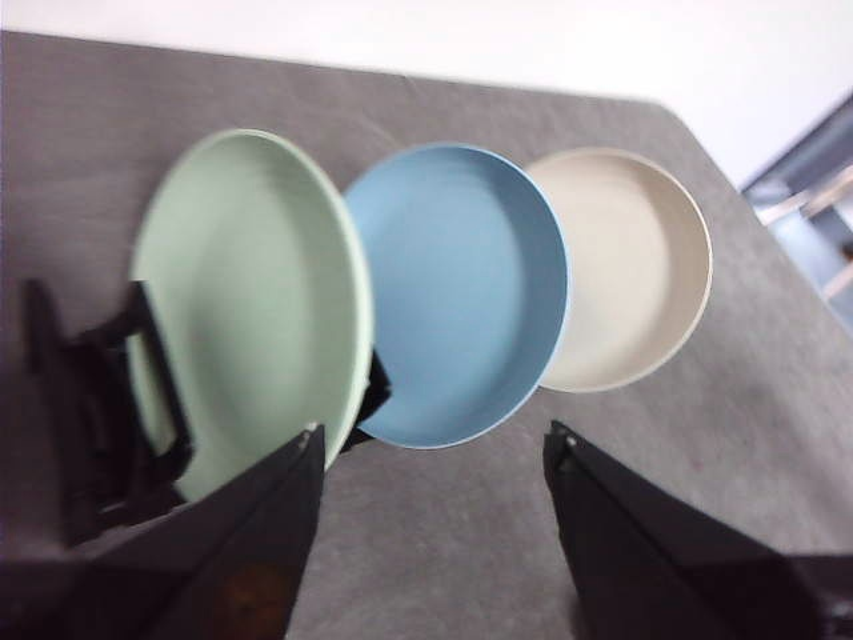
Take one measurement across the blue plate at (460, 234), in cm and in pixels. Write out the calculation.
Real size: about 18.8 cm
Edges: (451, 145), (470, 437)
Size in pixels = sqrt((470 - 451)^2 + (437 - 145)^2) = 293 px
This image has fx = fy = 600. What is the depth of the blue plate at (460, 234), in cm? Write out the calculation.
Distance = focal length * real size / size in pixels = 600 * 18.8 / 293 = 38.5 cm
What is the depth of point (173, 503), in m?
0.356
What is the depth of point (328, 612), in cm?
36.2
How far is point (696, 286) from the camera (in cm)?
45.6
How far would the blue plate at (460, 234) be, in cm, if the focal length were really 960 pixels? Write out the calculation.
Distance = focal length * real size / size in pixels = 960 * 18.8 / 293 = 61.6 cm
